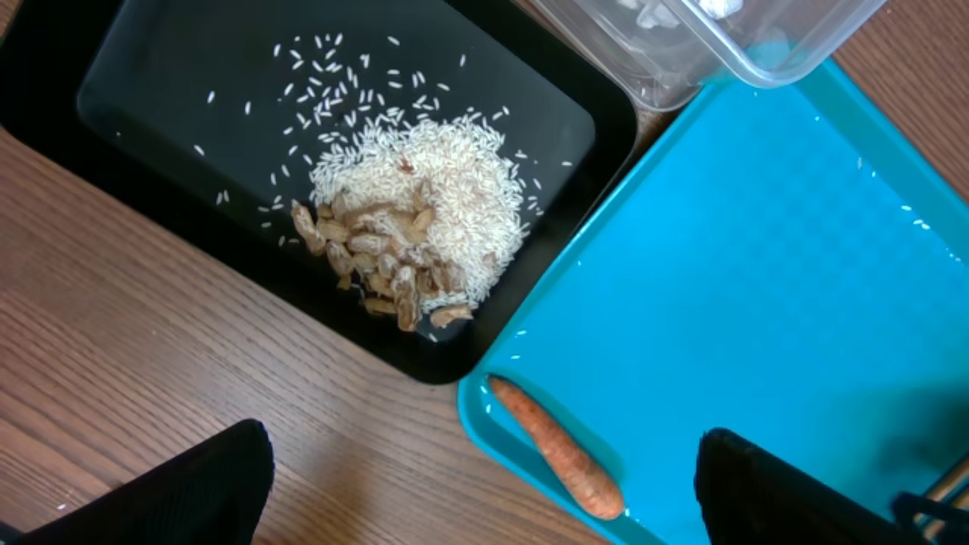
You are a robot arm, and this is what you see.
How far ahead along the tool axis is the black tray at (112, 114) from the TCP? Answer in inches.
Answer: About 8.1in along the axis.
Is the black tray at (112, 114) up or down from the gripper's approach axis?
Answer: It's up.
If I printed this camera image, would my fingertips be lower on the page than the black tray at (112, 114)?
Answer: Yes.
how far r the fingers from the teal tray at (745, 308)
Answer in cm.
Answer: 27.6cm, roughly.
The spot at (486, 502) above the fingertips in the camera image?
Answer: No.
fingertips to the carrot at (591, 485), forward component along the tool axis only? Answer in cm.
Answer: Estimated 14.6cm.
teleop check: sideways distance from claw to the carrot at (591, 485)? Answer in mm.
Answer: Best guess: 66mm to the right.
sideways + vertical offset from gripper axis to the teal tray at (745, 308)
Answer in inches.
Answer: Go 6.6in to the right and 3.4in down.
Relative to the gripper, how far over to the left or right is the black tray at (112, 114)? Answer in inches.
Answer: Should be 8.0in to the left.
